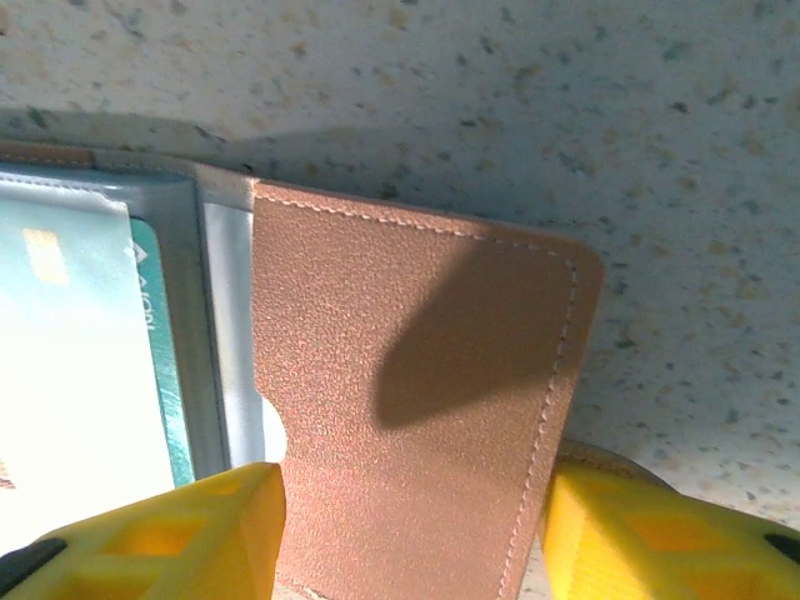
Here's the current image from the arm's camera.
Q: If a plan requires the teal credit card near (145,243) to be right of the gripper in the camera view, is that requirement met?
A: No.
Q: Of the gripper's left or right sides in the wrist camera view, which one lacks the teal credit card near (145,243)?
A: Right.
